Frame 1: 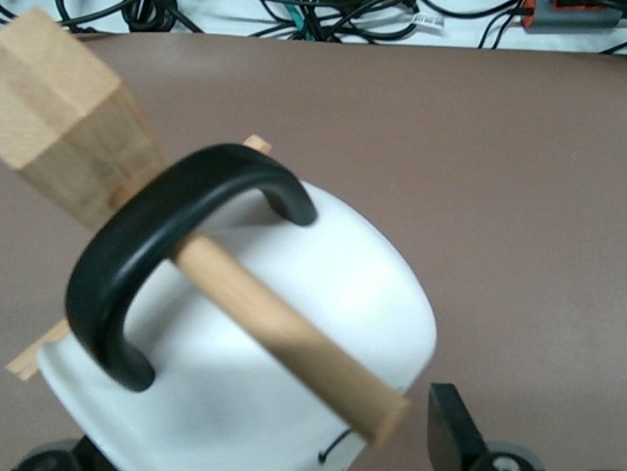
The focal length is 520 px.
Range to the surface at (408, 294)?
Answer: 13.9 cm
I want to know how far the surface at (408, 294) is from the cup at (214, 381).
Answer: 5.5 cm
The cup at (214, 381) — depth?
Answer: 12.3 cm
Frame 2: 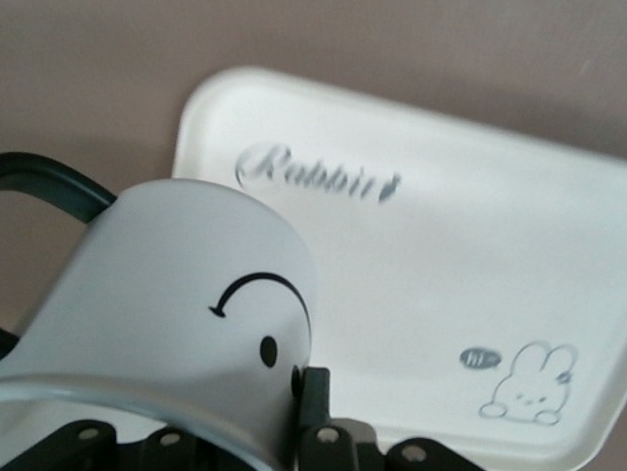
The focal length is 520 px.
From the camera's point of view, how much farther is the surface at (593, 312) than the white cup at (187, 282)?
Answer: 18.3 cm
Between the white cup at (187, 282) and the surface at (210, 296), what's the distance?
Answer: 0.7 cm
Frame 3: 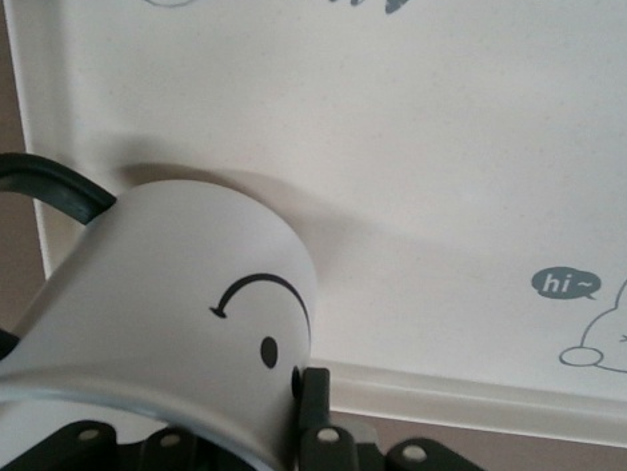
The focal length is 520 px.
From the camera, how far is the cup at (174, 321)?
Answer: 12.4 cm
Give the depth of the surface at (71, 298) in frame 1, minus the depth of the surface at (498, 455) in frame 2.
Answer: -25.0 cm
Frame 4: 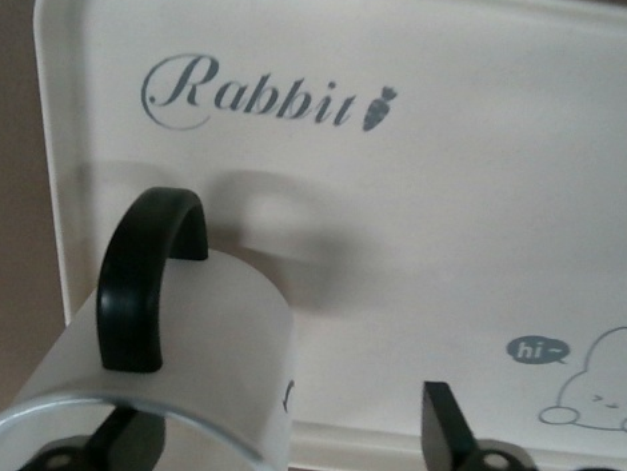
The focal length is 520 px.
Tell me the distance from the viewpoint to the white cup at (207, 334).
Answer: 15.0 cm
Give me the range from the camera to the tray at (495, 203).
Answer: 19.2 cm
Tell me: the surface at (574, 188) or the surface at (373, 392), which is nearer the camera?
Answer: the surface at (574, 188)
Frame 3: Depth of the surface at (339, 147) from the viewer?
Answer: 17.5 cm
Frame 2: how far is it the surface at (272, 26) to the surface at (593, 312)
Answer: 25.6 cm
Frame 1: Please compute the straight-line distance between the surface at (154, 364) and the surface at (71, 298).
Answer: 2.8 cm
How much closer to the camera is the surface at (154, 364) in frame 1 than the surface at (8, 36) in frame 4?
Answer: 4.8 cm
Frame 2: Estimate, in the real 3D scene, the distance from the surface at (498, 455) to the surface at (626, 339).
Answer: 11.6 cm
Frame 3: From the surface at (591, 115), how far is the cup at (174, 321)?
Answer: 14.3 cm
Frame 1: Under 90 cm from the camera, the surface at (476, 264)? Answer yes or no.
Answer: yes
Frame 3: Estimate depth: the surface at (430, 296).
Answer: 21.0 cm
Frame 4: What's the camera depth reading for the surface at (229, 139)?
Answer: 18.4 cm
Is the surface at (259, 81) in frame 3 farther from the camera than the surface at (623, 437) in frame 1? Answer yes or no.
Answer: no
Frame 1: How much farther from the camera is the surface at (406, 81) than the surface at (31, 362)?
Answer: 30.7 cm
